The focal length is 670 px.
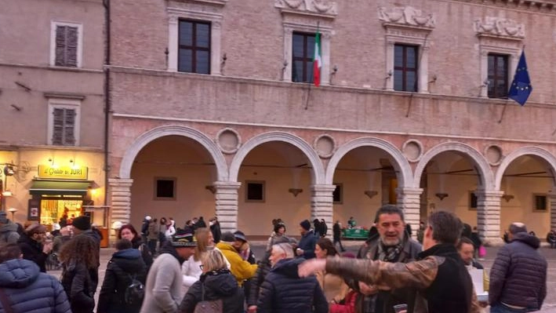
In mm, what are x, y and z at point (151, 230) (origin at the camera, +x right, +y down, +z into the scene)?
(-4505, 2630, 24065)

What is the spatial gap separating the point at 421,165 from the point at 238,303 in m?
21.6

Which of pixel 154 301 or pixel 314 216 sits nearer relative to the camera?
pixel 154 301

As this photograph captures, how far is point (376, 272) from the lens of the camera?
11.2 ft

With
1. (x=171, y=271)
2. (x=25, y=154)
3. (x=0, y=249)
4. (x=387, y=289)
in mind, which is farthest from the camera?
(x=25, y=154)

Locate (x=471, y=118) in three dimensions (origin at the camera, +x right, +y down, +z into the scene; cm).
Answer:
(776, -151, 2702)

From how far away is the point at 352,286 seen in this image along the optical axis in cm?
462

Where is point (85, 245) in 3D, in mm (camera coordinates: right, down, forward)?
(-1966, 903, 6872)

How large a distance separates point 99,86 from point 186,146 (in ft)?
17.4

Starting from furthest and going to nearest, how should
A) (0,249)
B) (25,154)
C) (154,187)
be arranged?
(154,187), (25,154), (0,249)

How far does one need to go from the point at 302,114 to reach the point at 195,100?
13.0 feet

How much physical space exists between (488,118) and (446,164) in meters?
3.42

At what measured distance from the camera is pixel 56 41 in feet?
72.1

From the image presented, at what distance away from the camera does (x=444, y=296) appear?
11.6 ft

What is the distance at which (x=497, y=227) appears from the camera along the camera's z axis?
27.4 meters

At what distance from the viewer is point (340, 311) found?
19.0ft

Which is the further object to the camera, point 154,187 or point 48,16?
point 154,187

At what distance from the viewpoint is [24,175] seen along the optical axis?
21.5 m

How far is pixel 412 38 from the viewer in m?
26.3

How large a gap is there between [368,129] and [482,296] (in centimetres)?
1907

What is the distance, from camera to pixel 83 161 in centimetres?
2215

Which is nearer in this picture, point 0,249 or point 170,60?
point 0,249

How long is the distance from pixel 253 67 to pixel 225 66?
1.04 metres
